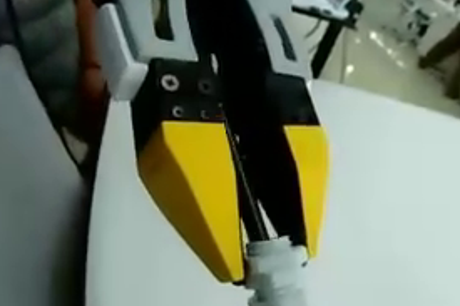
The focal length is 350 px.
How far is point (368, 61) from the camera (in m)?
3.16
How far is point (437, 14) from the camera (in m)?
3.67
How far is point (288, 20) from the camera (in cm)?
14.7
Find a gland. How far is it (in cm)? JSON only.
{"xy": [275, 286], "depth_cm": 10.0}
